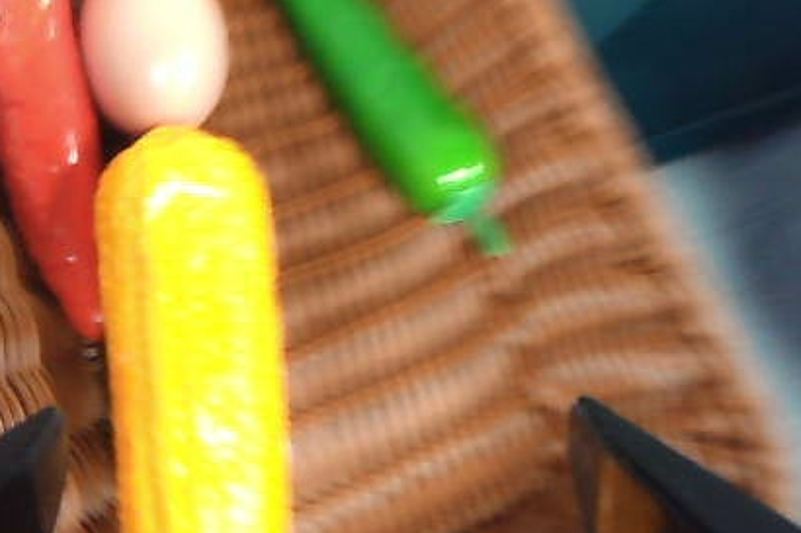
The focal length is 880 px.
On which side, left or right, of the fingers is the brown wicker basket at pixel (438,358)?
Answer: Right
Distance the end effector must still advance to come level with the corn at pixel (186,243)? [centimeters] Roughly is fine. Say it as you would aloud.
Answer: Ten centimetres
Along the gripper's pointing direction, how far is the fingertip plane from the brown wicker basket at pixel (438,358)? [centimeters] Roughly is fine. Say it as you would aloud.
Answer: Fourteen centimetres
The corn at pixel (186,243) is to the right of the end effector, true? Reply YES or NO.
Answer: NO
